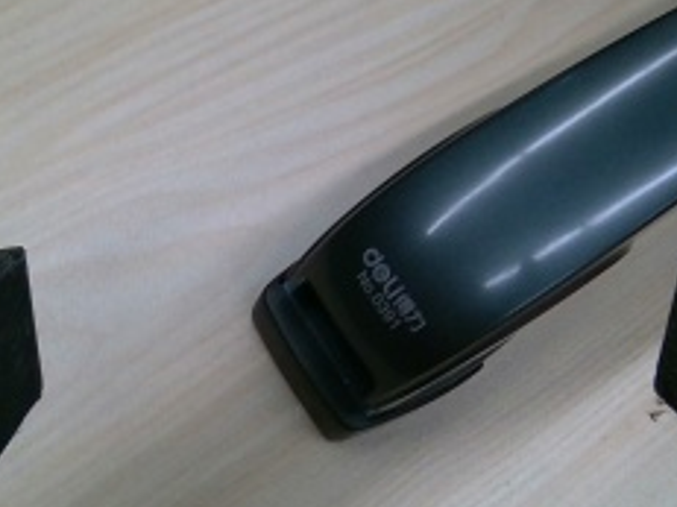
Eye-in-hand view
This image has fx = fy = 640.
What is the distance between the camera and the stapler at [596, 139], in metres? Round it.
0.14 meters

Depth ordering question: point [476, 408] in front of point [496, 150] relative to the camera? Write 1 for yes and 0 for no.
0

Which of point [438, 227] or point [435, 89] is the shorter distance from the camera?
Point [438, 227]

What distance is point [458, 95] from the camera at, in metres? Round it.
0.23 meters

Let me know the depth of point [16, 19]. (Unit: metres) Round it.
0.20 meters

